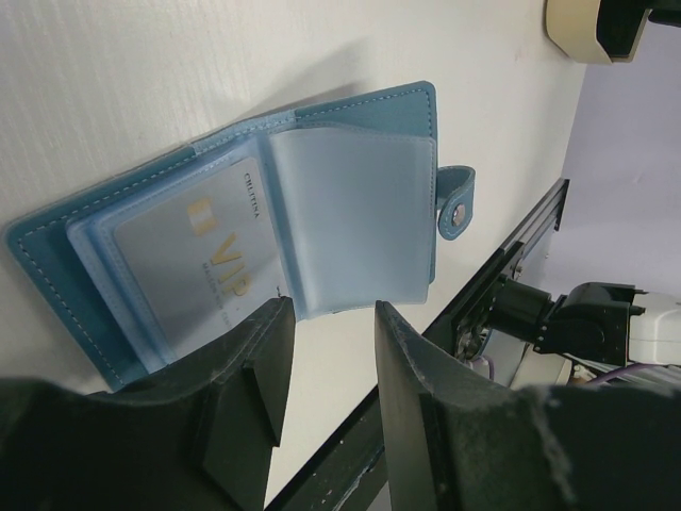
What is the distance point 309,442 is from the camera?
0.27 metres

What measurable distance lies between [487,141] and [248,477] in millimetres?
335

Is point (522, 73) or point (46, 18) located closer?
point (46, 18)

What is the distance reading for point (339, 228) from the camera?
17.5 centimetres

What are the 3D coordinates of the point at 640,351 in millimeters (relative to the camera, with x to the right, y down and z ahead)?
(278, 89, 382)

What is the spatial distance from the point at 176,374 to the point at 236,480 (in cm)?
2.3

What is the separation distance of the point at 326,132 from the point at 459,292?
30.6 cm

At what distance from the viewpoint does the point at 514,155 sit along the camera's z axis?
0.42 metres

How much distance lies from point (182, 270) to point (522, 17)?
1.102ft

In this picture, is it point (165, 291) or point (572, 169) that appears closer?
point (165, 291)

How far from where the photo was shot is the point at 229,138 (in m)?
0.15

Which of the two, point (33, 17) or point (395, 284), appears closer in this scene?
point (33, 17)

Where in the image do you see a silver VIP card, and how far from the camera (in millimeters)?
(202, 266), 145 millimeters

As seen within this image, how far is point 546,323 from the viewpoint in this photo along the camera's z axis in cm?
43.7

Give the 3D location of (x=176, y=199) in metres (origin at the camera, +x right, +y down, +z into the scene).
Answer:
(-0.051, -0.017, 0.129)

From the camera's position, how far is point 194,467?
0.06 metres

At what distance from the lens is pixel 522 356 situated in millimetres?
890

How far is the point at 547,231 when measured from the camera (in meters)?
0.68
